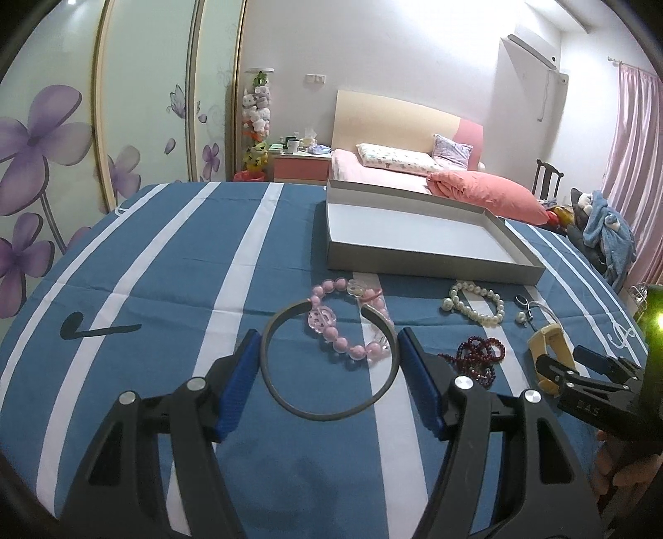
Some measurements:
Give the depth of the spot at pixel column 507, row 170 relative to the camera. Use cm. 217.7 cm
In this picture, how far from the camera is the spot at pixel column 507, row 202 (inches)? 43.5 in
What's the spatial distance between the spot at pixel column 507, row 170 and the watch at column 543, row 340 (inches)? 115.2 in
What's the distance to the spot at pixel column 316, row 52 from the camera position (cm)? 153.8 cm
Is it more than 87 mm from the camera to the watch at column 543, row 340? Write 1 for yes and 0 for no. 1
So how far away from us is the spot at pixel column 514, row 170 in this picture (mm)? 2172 mm
